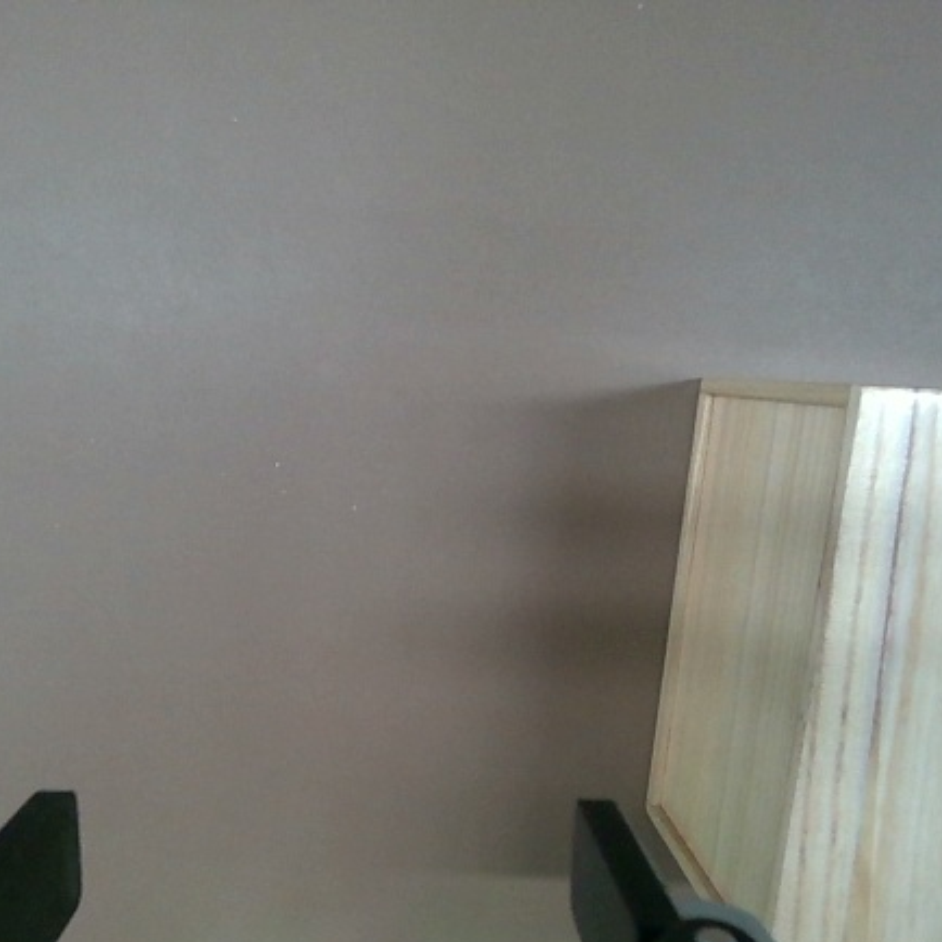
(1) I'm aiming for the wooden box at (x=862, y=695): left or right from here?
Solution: right
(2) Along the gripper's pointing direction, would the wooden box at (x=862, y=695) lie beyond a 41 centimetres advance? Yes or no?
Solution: no
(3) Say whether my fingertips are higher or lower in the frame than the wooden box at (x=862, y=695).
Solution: lower
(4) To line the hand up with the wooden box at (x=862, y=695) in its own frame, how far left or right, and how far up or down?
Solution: right by 26.5 centimetres / down by 4.9 centimetres
